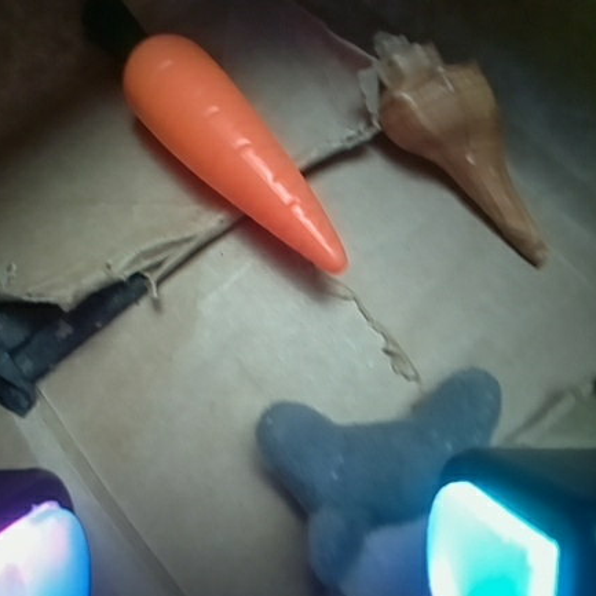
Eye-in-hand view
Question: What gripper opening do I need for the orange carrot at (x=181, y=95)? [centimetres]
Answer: About 2.2 cm across.

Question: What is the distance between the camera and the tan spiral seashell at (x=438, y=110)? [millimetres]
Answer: Somewhere near 124 mm.

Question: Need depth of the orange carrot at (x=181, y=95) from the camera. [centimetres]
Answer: About 12.6 cm.

